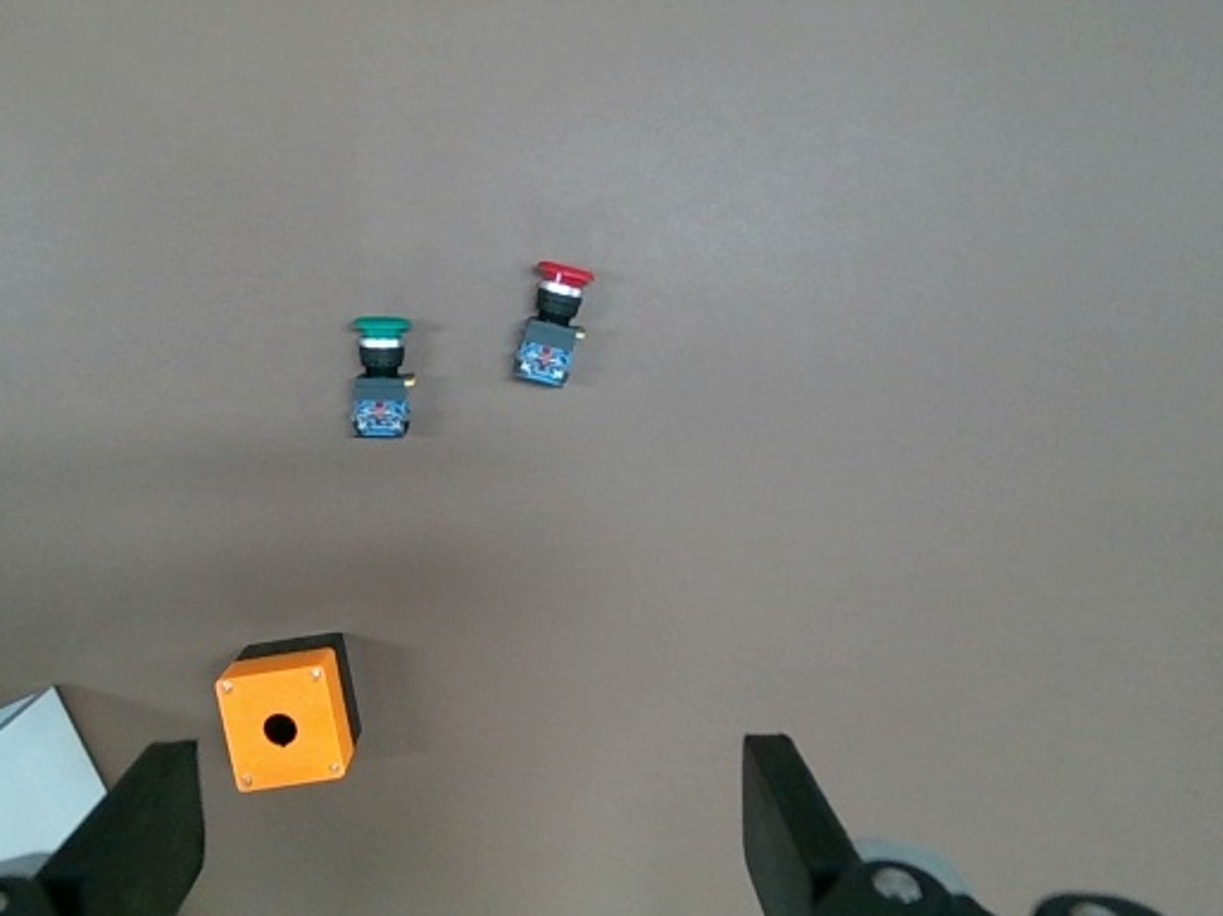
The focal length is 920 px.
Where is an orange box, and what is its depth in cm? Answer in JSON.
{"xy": [286, 688], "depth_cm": 59.3}
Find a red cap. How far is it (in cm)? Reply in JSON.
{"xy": [557, 272], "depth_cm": 60.3}
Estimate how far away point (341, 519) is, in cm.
64.1
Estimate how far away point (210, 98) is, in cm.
60.5
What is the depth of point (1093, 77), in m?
0.601
